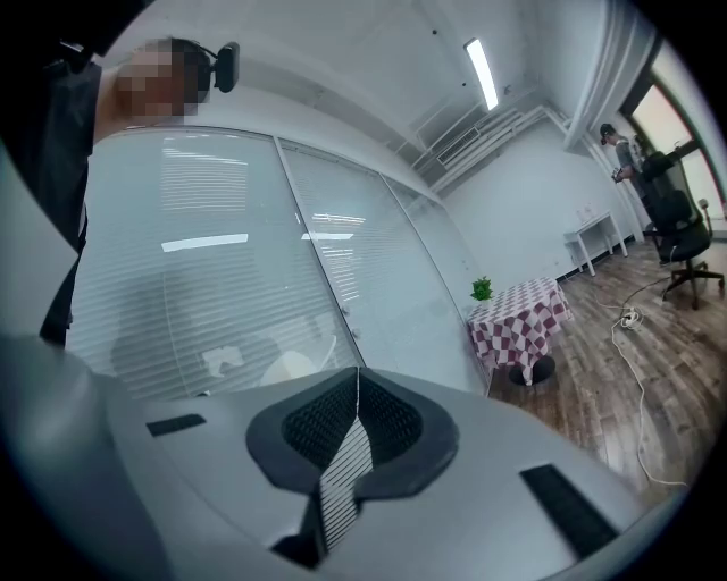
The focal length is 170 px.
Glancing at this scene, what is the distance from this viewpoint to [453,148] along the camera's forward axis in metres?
2.295

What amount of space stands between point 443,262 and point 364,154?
146.2 centimetres

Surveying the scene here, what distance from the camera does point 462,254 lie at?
2.414 meters

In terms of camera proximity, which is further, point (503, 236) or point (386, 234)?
point (503, 236)

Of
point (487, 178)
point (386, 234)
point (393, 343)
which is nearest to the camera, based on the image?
point (393, 343)

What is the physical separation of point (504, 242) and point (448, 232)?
1.395 m

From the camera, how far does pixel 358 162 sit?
4.684 feet

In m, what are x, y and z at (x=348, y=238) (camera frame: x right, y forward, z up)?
(-0.075, 0.877, 0.245)

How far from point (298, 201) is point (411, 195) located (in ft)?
5.693

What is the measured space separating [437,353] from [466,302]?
0.946 meters

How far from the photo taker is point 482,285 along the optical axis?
124.1cm

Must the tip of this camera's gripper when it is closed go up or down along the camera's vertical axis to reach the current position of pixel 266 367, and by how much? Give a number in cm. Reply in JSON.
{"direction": "down", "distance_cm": 18.2}

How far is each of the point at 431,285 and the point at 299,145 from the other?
4.709 ft

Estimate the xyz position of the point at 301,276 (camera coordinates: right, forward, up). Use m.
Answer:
(-0.230, 0.628, 0.035)

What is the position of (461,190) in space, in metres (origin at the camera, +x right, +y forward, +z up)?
(2.053, 2.987, 1.978)

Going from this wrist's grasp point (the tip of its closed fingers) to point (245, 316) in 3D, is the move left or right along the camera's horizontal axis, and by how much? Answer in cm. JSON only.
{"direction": "left", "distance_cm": 34.1}

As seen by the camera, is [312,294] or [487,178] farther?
[487,178]

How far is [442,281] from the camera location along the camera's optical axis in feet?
4.616

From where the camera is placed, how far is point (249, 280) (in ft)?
1.638

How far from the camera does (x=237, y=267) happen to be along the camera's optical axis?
1.601 ft

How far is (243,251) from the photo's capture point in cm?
52.0

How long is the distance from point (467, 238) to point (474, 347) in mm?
2598

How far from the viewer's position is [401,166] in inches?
96.58

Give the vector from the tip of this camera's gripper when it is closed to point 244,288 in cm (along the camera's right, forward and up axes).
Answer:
(-36.4, 37.4, 4.3)

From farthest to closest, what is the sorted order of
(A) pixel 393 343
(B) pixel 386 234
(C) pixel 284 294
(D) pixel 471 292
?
(D) pixel 471 292 > (B) pixel 386 234 > (A) pixel 393 343 > (C) pixel 284 294

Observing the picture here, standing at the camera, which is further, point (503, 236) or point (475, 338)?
point (503, 236)

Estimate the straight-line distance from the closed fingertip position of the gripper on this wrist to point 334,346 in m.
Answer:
0.522
